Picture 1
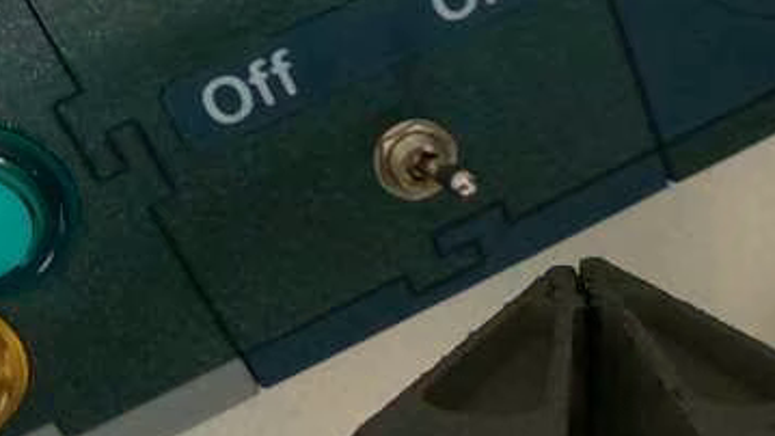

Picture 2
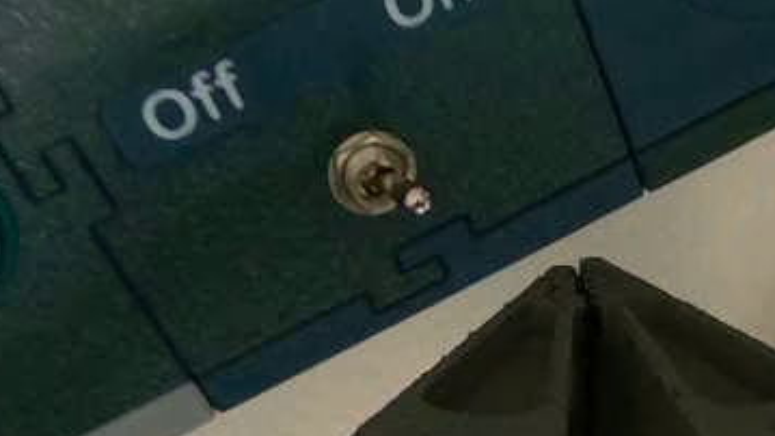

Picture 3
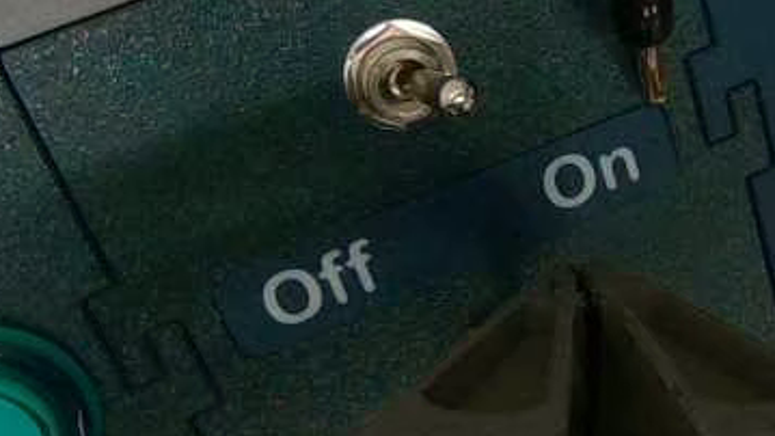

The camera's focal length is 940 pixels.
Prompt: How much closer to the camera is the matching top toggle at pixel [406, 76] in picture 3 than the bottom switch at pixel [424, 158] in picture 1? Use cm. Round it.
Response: 5 cm

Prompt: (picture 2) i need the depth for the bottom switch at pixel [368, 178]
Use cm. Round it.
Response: 18 cm

